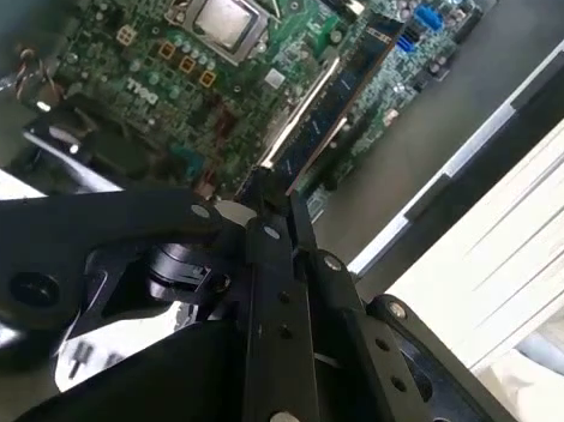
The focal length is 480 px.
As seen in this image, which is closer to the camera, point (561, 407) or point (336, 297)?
point (336, 297)

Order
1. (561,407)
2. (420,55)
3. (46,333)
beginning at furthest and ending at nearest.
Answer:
(561,407) → (420,55) → (46,333)

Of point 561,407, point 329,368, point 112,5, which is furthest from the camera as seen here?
point 561,407

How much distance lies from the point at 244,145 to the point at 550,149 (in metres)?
0.271

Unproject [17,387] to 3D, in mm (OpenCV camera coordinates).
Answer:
(-36, 24, 62)

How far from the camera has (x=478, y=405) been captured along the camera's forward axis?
0.305ft

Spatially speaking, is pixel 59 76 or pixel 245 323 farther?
pixel 59 76

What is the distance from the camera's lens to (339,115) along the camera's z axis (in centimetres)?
15.3

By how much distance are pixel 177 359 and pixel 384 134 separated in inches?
13.84

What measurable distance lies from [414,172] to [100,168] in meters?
0.201

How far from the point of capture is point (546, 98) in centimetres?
23.8

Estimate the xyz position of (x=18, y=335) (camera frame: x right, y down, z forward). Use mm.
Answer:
(-35, 17, 61)

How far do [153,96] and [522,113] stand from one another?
10.58 inches

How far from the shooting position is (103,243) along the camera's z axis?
8.3 cm

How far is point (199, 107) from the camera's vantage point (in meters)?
0.388

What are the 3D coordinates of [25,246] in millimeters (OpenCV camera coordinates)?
(-40, 6, 73)

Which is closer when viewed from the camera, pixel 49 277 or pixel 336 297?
pixel 49 277

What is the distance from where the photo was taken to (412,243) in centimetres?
27.2

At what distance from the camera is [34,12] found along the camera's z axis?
11.20 inches

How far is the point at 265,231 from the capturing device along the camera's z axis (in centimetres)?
12.3

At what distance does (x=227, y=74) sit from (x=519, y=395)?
87.1 centimetres

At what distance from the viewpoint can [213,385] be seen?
73 mm

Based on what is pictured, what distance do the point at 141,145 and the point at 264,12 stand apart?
135mm
